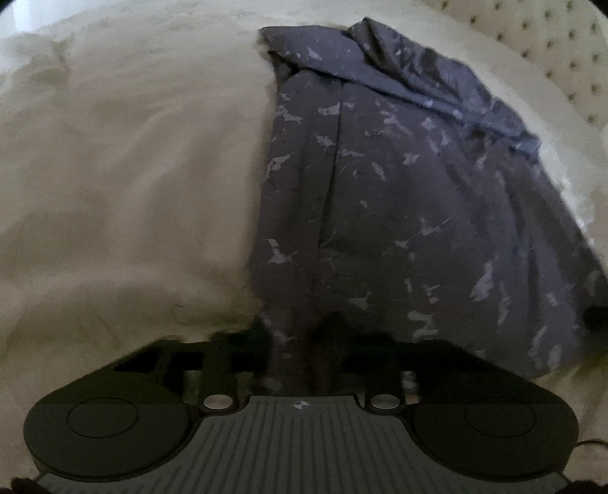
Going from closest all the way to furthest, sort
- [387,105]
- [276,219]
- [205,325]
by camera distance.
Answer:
[205,325] < [276,219] < [387,105]

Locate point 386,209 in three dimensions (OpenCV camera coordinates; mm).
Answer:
(59, -31, 184)

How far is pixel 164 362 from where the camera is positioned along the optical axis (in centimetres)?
7.6

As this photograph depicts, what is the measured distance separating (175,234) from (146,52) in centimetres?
28.7

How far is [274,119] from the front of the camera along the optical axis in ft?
0.698

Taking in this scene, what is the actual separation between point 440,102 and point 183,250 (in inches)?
15.02

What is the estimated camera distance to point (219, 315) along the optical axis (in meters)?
0.138

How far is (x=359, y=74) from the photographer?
0.291 metres

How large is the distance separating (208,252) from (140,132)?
0.402 ft

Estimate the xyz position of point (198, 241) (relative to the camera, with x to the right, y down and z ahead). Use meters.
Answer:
(-0.055, -0.008, 0.150)

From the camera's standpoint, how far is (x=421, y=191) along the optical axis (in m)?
0.203

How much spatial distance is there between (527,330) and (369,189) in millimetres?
168

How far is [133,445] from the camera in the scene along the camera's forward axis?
0.137ft

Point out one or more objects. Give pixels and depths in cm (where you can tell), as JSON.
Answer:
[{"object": "bedspread", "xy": [113, 171]}, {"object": "garment", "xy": [399, 189], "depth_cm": 19.6}]

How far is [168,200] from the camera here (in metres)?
0.157

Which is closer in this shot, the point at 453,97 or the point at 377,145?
the point at 377,145

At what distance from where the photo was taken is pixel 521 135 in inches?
14.09

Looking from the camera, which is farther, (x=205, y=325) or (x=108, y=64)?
(x=108, y=64)
